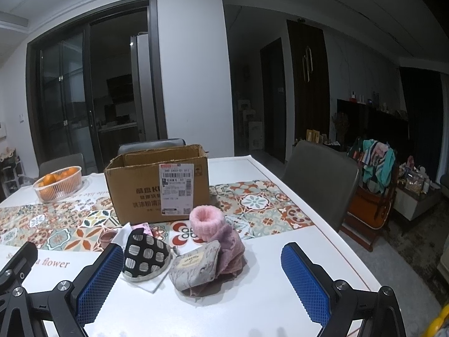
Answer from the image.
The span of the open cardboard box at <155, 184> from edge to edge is 22.9 centimetres.
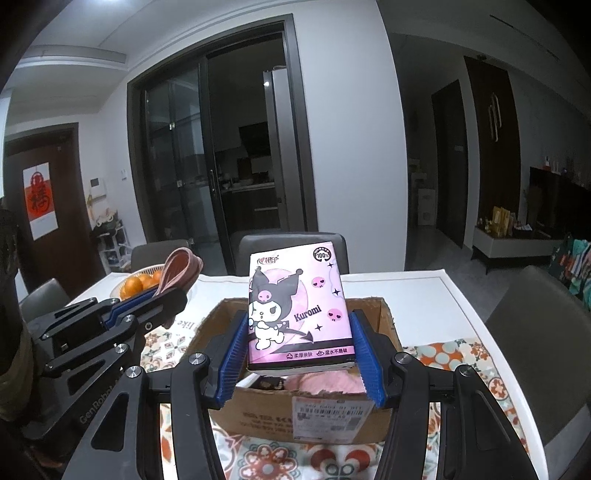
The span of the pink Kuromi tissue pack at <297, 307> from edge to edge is 5.0 centimetres.
